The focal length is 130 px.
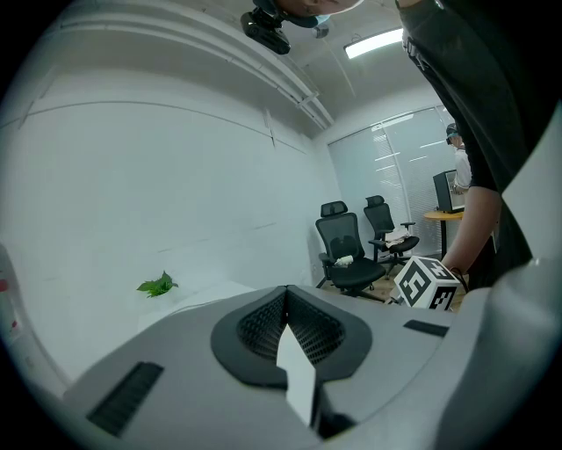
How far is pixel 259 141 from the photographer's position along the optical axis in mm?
1349

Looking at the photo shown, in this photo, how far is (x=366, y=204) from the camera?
2.12 m

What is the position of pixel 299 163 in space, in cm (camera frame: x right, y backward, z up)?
(24.0, -192.1, 92.0)

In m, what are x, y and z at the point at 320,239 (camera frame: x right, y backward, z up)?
(0.574, -2.020, -0.245)

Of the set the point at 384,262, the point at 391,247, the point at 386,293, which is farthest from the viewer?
the point at 384,262

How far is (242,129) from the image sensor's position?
1.19 metres

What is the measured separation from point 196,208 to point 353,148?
2.57 m

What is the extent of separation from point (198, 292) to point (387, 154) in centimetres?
296.5

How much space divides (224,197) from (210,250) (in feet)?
1.35

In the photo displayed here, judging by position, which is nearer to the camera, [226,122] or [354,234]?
[226,122]

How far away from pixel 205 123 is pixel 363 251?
2.11 m

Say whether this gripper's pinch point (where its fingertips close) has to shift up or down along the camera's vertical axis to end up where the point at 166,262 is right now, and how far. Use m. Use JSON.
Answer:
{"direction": "down", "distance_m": 0.169}

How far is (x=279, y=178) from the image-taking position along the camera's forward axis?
1.51 metres

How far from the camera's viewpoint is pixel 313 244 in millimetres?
1865

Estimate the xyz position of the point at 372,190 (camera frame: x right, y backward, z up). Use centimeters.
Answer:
(154.7, -200.8, 58.2)

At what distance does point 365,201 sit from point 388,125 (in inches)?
55.97

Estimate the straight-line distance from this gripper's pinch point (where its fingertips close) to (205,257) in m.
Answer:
0.87

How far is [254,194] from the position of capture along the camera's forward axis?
1.20 meters

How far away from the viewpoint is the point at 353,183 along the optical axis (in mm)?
2185

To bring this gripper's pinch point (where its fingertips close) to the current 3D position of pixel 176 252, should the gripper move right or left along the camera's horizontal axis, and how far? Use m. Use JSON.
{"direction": "left", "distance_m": 0.644}

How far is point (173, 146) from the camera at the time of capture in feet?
2.26

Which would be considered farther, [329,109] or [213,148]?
[329,109]

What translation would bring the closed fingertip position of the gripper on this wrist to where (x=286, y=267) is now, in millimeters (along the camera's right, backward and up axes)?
(28, -1259, -413)

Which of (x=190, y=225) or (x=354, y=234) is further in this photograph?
(x=354, y=234)

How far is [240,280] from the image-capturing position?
94.6 cm

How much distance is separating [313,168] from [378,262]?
1928 mm

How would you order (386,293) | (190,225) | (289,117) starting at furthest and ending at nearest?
1. (289,117)
2. (386,293)
3. (190,225)
